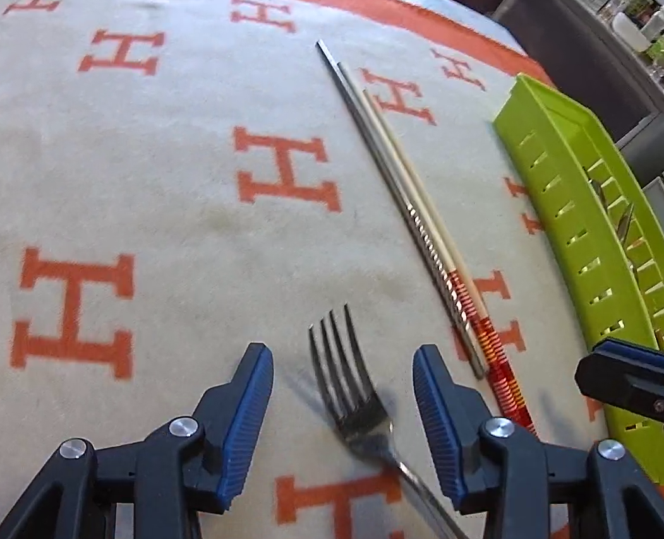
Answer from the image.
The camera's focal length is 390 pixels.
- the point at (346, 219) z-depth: 17.2 centimetres
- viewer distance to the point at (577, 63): 65.7 centimetres
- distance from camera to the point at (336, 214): 17.1 centimetres
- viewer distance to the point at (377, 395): 14.0 centimetres
